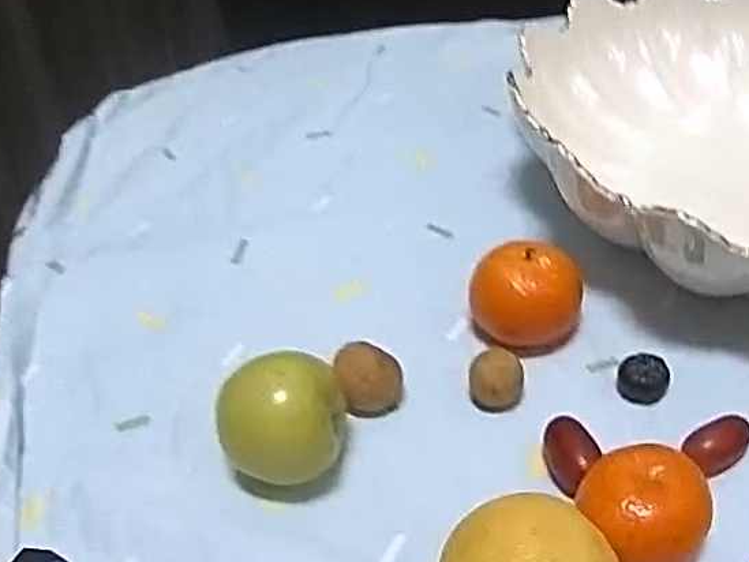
In a copy of this image mirrored left-to-right, is the blueberry to the left or right of the green apple? left
If a wiper moved leftward across the whole photo, which would it pass later, the green apple or the blueberry? the green apple
